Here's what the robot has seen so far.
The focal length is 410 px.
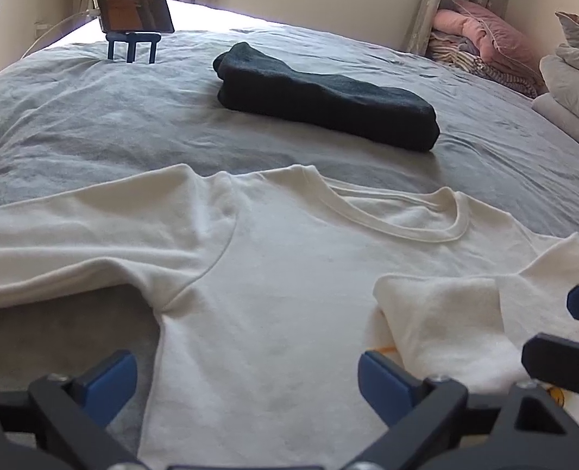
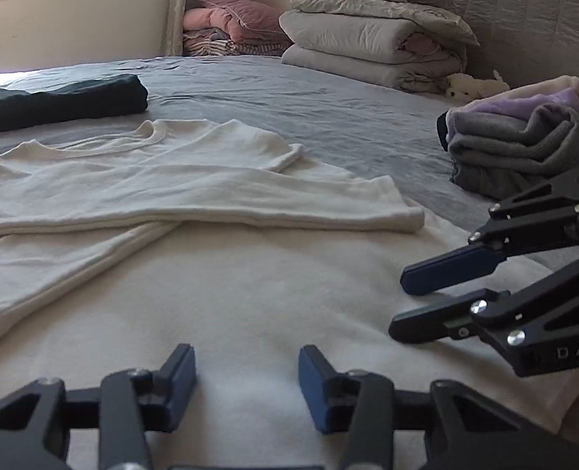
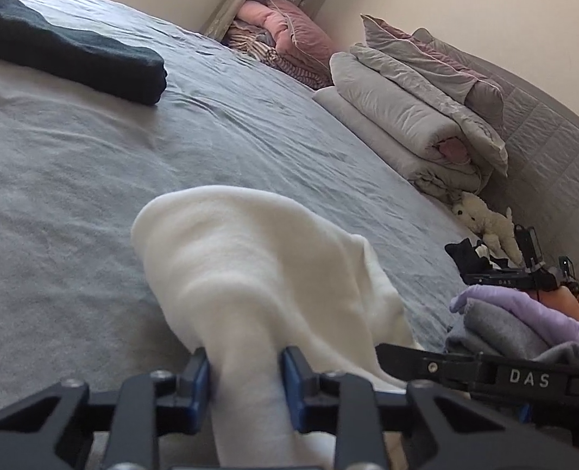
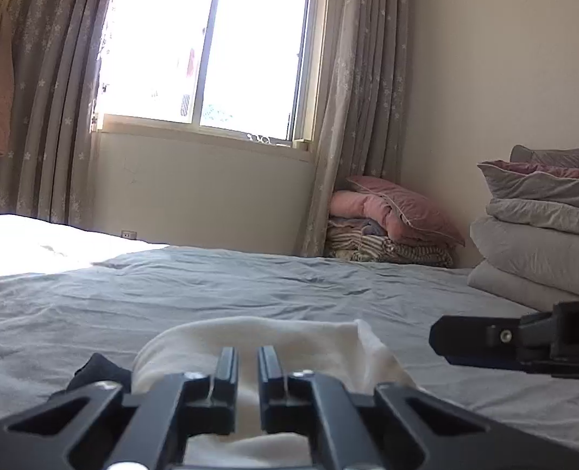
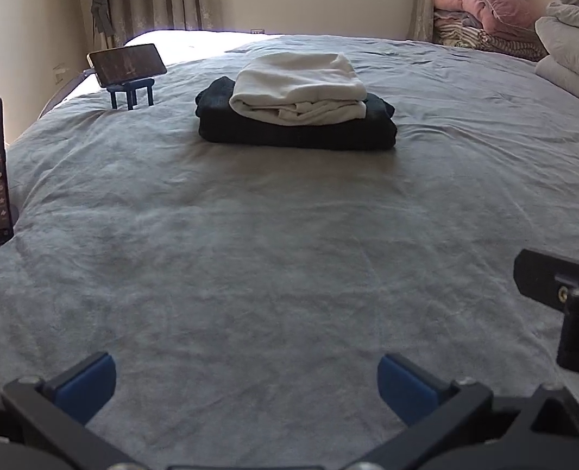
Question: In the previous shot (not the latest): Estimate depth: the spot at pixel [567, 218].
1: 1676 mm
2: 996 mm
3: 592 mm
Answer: 2

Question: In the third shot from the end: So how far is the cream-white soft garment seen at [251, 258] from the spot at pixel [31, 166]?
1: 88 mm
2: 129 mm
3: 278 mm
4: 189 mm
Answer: 4

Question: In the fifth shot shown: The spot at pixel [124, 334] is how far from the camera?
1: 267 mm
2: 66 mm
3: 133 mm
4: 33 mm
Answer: 1

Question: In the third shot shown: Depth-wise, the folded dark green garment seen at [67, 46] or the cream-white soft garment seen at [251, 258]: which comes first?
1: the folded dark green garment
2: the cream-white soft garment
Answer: 2

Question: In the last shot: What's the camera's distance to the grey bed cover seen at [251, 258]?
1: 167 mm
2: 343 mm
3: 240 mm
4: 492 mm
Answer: 2

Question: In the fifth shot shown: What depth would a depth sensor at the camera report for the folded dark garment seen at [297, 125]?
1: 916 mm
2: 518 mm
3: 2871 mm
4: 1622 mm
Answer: 2

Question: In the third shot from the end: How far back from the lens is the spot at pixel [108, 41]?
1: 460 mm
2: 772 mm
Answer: 1

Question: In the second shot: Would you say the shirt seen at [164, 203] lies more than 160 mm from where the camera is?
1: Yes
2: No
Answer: 1

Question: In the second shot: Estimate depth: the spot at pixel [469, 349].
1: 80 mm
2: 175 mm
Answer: 2

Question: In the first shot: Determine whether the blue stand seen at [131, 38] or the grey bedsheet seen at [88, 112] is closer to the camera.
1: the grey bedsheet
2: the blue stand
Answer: 1

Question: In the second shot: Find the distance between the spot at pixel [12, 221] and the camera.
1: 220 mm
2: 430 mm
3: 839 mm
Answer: 1

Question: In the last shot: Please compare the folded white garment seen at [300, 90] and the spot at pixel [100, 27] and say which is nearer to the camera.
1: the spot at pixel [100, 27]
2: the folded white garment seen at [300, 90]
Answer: 2

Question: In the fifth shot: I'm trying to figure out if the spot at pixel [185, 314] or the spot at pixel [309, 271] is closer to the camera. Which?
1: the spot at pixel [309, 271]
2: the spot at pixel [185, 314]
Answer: 2

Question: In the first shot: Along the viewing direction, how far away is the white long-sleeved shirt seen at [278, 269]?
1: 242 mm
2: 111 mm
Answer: 1

